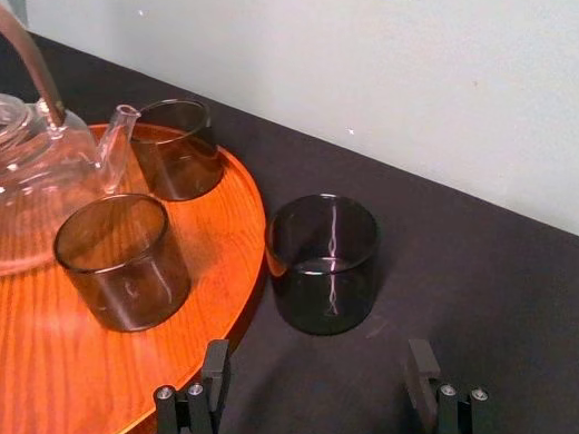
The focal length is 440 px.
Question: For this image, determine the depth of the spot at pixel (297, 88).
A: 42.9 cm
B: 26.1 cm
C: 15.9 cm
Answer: A

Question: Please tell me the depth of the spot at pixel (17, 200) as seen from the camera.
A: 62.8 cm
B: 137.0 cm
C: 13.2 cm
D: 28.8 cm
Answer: D

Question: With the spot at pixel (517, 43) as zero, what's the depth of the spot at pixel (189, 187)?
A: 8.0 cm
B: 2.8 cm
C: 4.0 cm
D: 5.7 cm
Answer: A

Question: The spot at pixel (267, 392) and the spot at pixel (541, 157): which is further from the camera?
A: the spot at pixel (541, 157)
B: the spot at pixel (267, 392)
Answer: A

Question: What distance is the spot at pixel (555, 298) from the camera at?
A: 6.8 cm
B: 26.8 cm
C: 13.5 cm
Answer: B

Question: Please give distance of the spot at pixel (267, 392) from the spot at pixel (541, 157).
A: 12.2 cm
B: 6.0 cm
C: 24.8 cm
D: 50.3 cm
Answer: C

